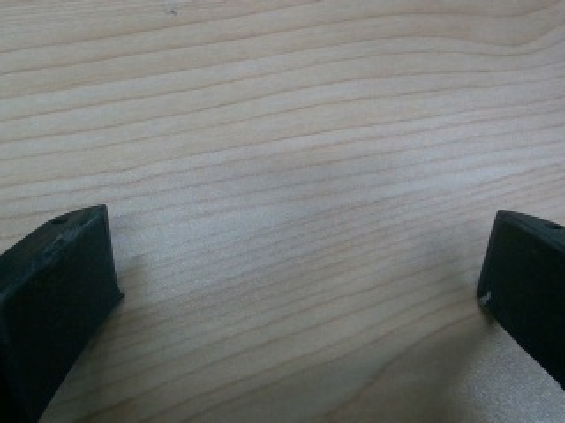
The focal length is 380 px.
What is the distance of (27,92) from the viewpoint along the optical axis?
121 mm

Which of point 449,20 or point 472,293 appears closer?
point 472,293

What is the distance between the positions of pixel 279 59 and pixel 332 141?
3.8 cm

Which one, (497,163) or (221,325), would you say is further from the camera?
(497,163)

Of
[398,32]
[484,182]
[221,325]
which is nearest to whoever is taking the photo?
[221,325]

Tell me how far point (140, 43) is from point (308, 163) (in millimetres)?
75

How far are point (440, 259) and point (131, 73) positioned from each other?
11.3 centimetres

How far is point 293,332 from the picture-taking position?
0.311ft

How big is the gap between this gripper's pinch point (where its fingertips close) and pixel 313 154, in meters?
0.026

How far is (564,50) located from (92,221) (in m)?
0.165

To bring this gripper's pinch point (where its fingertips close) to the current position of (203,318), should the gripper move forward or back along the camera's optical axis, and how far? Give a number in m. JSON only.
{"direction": "back", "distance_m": 0.019}

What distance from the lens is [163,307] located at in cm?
9.5

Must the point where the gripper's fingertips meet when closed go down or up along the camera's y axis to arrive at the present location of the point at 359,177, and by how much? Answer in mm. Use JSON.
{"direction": "up", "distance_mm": 18}

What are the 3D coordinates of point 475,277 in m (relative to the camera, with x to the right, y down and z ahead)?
(0.051, 0.018, 0.104)

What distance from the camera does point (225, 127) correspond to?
0.393ft

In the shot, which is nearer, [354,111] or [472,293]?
[472,293]

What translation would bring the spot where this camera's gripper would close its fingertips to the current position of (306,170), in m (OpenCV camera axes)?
(0.004, -0.020, 0.001)

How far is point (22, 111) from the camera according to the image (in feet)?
0.385

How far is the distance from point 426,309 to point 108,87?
118 millimetres

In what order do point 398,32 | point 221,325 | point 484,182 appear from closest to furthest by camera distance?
point 221,325 < point 484,182 < point 398,32

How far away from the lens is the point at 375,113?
12.5cm

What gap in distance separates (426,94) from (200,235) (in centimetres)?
8.8

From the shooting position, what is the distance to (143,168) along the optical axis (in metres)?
0.112

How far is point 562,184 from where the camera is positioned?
0.118 metres

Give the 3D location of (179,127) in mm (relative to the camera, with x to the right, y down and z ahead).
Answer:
(-33, -26, 119)

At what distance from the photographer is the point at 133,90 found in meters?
0.124

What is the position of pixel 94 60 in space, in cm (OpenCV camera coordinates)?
(-6.5, -5.2, 12.8)
